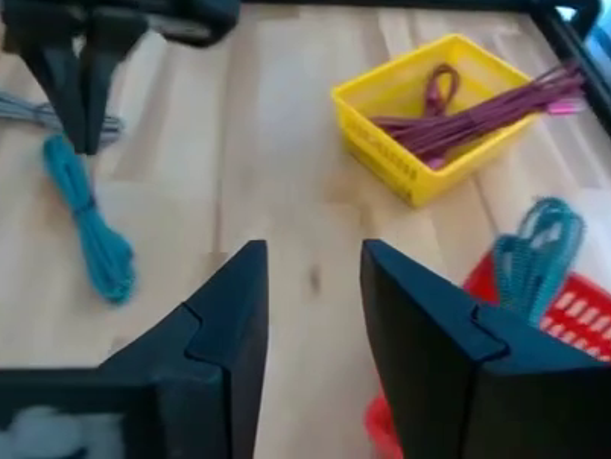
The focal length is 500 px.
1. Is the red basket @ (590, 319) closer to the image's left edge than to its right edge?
No.
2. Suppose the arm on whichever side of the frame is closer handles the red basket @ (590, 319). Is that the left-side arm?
No.
